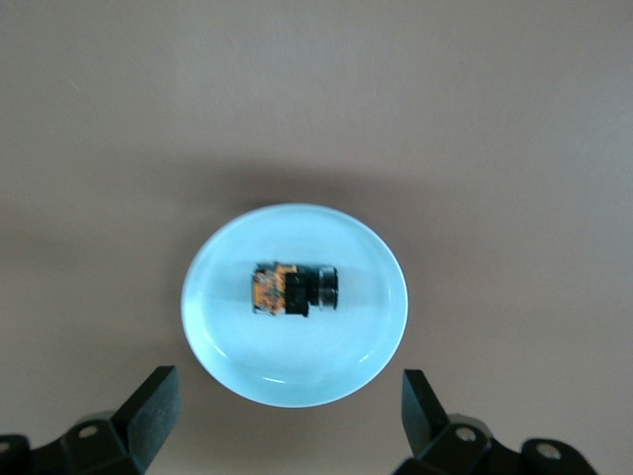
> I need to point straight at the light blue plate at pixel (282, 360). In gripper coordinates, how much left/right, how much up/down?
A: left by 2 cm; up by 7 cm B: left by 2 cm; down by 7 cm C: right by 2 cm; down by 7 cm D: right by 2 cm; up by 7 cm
B
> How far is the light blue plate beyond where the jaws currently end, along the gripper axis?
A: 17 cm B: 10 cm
A
